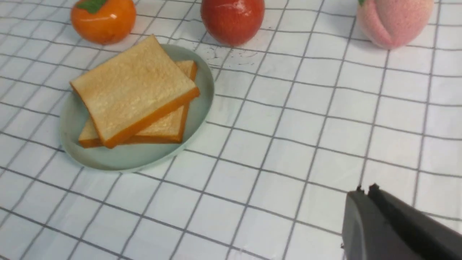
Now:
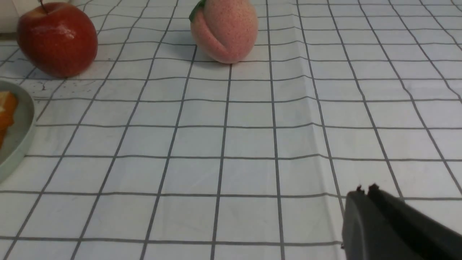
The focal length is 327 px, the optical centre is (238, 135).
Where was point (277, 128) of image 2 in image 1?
[426, 136]
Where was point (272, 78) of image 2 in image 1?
[432, 72]
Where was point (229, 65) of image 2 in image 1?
[387, 50]
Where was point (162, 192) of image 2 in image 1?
[309, 180]
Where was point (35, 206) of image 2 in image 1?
[214, 169]
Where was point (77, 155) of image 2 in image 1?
[243, 129]
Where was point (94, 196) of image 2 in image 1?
[257, 170]
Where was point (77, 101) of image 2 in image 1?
[243, 74]
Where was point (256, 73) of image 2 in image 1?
[415, 62]
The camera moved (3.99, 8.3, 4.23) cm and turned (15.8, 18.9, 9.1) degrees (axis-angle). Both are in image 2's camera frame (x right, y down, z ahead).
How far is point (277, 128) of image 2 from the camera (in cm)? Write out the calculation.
Same point in image 1: (426, 136)
Lens distortion: small
With the camera's turn undone = (426, 136) rotated by (-15.8, -18.9, -9.1) degrees = (309, 204)
Shift in y = 204 − 128 = 76 px
Pixels from centre = 204 − 135 = 69 px
Depth = (focal length × move down − pixels from centre × move ahead) / shift = (327 × 8.3 − 69 × 4.23) / 76 = (2714.1 − 291.87) / 76 = 2422.23 / 76 = 31.9 cm
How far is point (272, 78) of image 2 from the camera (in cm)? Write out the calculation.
Same point in image 1: (432, 72)
Lens distortion: small
With the camera's turn undone = (432, 72) rotated by (-15.8, -18.9, -9.1) degrees = (300, 148)
Shift in y = 148 − 78 = 70 px
Pixels from centre = 148 − 135 = 13 px
Depth = (focal length × move down − pixels from centre × move ahead) / shift = (327 × 8.3 − 13 × 4.23) / 70 = (2714.1 − 54.99) / 70 = 2659.11 / 70 = 38.0 cm
